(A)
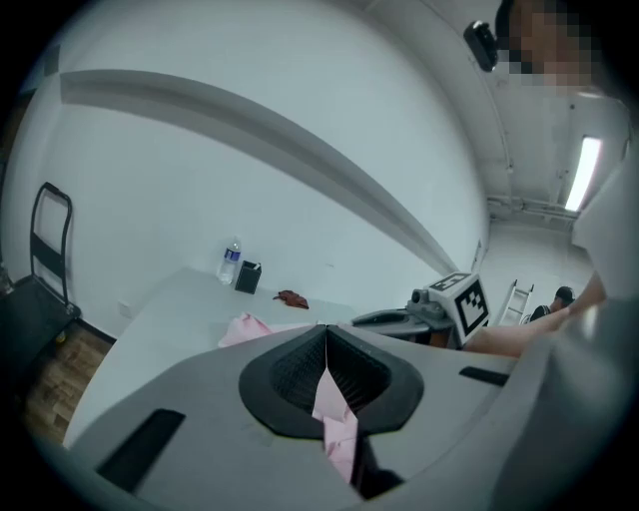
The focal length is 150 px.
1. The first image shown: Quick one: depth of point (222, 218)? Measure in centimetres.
58.2 cm.
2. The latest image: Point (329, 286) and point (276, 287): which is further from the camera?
Point (329, 286).
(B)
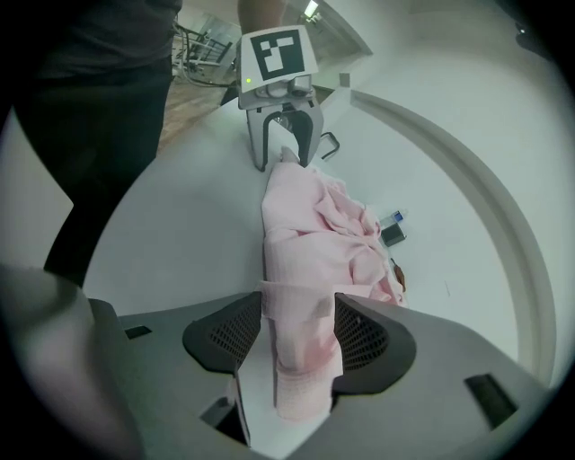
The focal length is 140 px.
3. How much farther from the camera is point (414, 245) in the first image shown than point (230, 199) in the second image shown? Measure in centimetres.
105.3 cm.
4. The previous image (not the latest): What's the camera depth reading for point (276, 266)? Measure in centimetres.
73.9 cm.
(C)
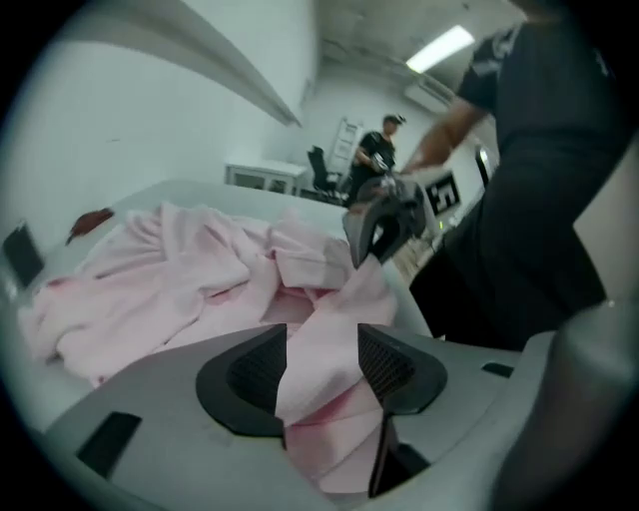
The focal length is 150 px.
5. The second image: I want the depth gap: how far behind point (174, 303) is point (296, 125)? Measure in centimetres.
12.7 cm.
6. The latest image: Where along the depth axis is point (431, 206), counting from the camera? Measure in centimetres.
18.1 cm.
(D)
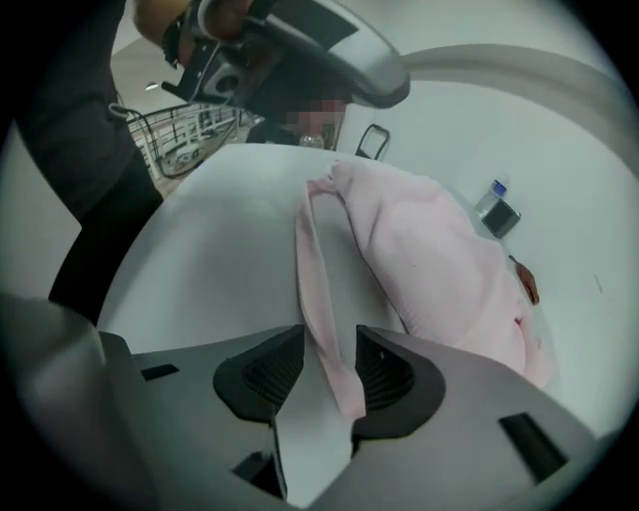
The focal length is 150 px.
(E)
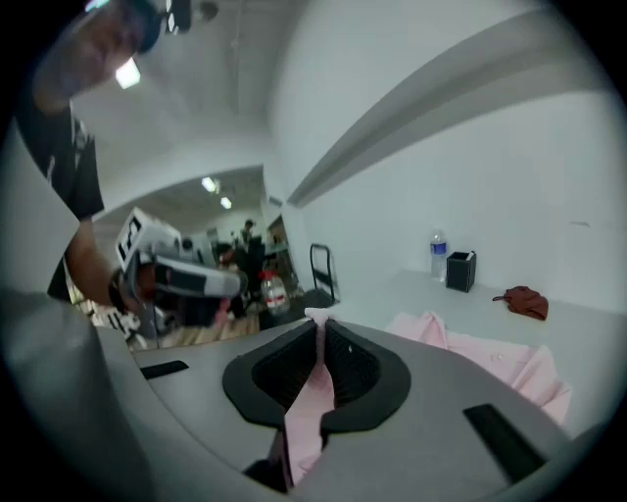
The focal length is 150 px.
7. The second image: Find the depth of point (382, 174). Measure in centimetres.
90.4 cm.
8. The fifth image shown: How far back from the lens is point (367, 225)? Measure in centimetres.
88.9 cm.
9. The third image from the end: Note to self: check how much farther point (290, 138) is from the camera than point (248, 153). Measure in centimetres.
121.7 cm.
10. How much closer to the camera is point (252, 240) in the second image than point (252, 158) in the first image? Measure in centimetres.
43.5 cm.
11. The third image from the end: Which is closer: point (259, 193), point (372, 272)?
Point (372, 272).
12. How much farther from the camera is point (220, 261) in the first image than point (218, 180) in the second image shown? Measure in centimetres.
47.0 cm.
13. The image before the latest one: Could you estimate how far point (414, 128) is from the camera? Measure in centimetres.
80.1 cm.
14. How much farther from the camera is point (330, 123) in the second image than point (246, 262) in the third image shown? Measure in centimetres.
142.4 cm.
